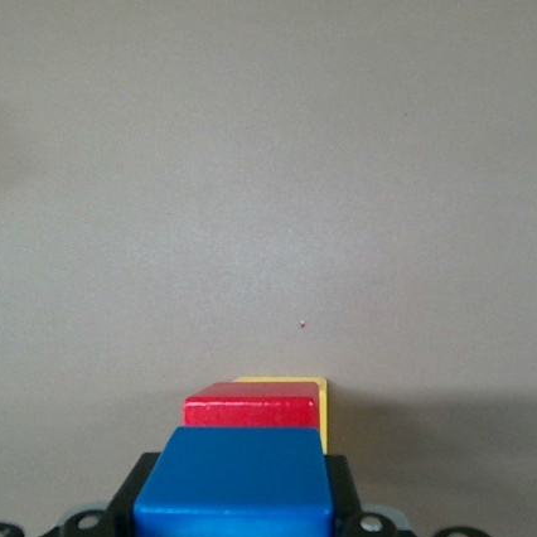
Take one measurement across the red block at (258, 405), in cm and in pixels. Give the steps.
Actual size ≈ 5.0 cm
Endpoints: (184, 405), (318, 405)
Apparent size = 318 − 184 = 134 px
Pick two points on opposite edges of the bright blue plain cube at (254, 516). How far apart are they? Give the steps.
Actual size ≈ 4.9 cm
Endpoints: (134, 516), (332, 516)
Apparent size = 332 − 134 = 198 px
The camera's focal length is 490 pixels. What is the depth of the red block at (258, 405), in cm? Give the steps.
Distance = focal length × actual size / apparent size = 490 × 5.0 / 134 = 18.3 cm
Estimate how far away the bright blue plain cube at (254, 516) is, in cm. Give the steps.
Distance = focal length × actual size / apparent size = 490 × 4.9 / 198 = 12.1 cm
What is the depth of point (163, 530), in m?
0.122
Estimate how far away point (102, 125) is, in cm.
29.5
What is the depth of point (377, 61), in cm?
27.6
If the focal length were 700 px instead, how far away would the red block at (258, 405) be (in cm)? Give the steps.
Distance = focal length × actual size / apparent size = 700 × 5.0 / 134 = 26.1 cm
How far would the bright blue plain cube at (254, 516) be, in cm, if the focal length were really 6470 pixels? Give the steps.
Distance = focal length × actual size / apparent size = 6470 × 4.9 / 198 = 160.1 cm
